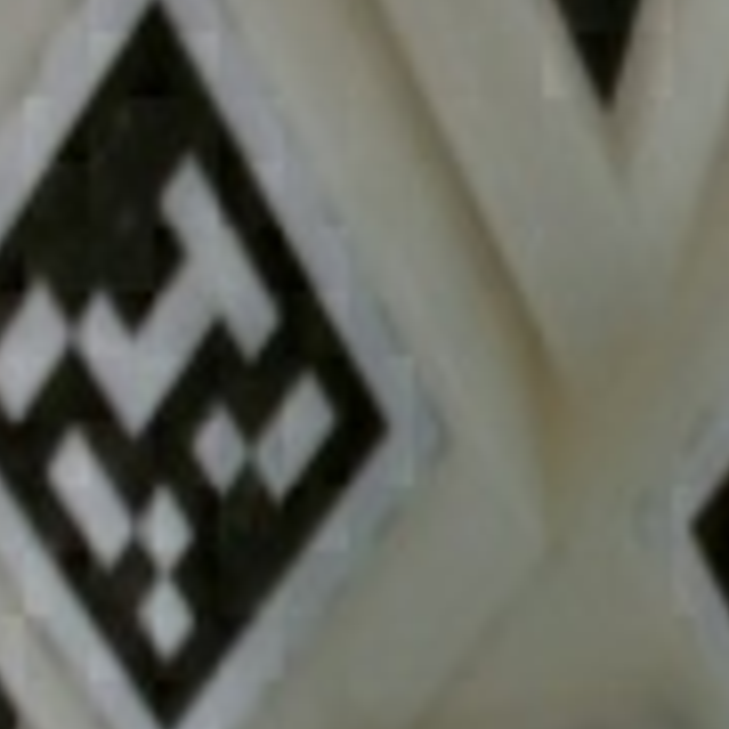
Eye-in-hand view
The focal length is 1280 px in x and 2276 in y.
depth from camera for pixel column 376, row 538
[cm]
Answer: The depth is 9.6 cm.
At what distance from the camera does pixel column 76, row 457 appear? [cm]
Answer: It's 9.9 cm away.
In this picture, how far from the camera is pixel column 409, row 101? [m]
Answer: 0.098 m.
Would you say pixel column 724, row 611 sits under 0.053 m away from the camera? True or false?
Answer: False.
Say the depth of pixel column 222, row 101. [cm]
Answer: Depth: 9.3 cm.
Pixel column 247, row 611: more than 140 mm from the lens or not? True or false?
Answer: False.
